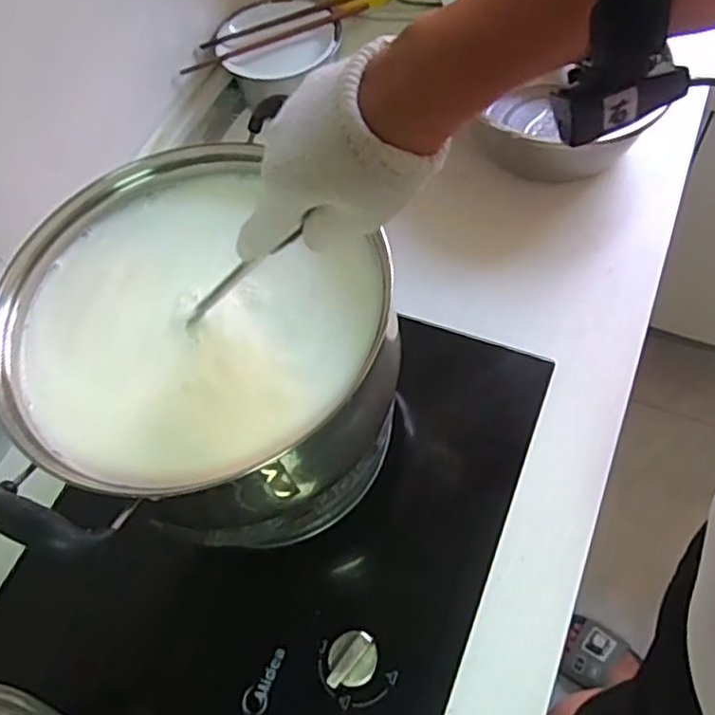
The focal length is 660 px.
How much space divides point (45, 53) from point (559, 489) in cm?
69.3

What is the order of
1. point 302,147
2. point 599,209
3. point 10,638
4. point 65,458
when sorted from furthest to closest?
point 599,209
point 10,638
point 65,458
point 302,147

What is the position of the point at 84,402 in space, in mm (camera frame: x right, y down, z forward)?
(-185, 30, 474)

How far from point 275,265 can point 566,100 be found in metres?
0.24

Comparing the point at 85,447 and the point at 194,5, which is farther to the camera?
the point at 194,5

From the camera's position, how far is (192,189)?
1.783 ft

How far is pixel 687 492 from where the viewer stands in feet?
4.54

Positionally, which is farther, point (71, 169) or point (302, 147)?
point (71, 169)

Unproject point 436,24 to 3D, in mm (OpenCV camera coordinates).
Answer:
(40, -166, 321)

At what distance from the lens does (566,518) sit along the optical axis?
599 mm

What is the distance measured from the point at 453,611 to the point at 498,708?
0.25 metres

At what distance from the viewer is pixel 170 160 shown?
1.731 feet

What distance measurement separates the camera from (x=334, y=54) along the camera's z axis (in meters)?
0.79

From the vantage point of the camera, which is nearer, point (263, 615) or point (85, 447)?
point (85, 447)

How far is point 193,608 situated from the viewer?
0.75 meters

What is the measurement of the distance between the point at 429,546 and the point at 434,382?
0.660 feet

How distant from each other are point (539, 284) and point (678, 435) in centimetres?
86.2

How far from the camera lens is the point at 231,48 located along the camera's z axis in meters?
0.81

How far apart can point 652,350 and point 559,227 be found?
0.82 meters

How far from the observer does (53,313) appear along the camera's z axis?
1.673 feet

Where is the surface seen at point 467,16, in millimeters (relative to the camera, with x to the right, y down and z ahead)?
(55, -167, 314)

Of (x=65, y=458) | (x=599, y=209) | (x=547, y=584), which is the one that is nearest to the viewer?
(x=65, y=458)

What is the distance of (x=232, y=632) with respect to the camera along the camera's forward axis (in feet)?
2.45
